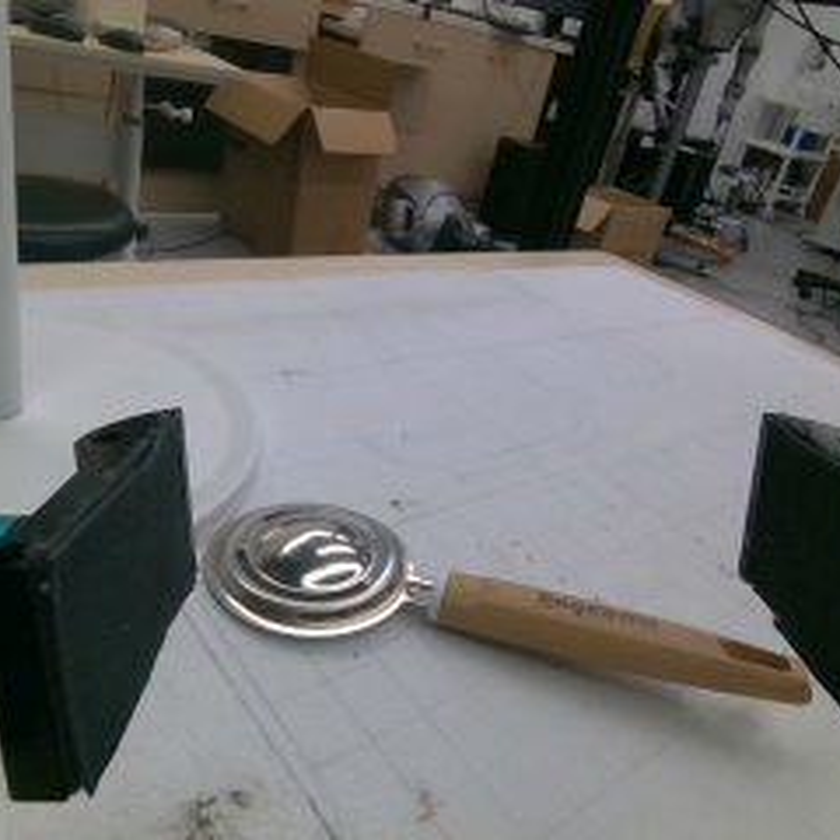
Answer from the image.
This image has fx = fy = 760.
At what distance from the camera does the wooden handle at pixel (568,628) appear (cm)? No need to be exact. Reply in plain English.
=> The camera is 25 cm from the wooden handle at pixel (568,628).
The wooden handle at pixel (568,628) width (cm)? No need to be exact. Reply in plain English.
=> Probably around 2 cm.
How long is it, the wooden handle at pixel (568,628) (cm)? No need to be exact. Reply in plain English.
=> I'd guess 12 cm.
